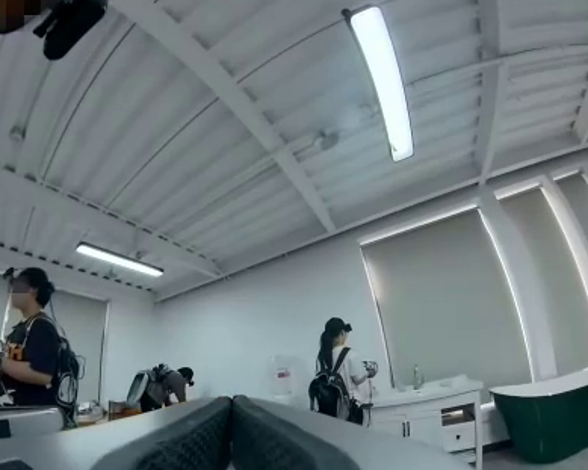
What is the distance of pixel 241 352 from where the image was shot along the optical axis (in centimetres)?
321.6

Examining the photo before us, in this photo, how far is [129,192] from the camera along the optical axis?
2153 millimetres

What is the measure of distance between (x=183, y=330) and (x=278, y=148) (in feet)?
12.247

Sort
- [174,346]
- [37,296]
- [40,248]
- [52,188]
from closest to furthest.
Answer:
1. [37,296]
2. [52,188]
3. [40,248]
4. [174,346]

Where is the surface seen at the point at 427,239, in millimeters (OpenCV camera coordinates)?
(1743, 11, 2984)

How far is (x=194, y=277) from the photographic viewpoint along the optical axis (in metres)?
4.084

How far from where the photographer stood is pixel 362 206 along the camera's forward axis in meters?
3.197

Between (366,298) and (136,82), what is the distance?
3.260m

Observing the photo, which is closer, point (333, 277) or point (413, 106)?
point (413, 106)

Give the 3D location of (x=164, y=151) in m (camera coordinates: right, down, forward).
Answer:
(-1.169, -0.840, 1.921)

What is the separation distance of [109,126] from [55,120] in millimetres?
503

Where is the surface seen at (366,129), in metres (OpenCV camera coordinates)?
(0.728, -1.028, 2.259)

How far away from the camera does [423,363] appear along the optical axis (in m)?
2.353

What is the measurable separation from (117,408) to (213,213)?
13.737 ft

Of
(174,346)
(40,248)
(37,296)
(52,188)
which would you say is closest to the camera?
(37,296)

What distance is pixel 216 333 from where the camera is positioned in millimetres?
3526

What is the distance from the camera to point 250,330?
10.949 ft

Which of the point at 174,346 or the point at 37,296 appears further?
the point at 174,346

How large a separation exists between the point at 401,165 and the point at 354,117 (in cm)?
128.3

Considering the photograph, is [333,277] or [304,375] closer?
[304,375]

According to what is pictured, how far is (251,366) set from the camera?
10.035ft

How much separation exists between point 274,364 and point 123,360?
3.288 meters

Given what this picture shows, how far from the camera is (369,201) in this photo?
318.5cm
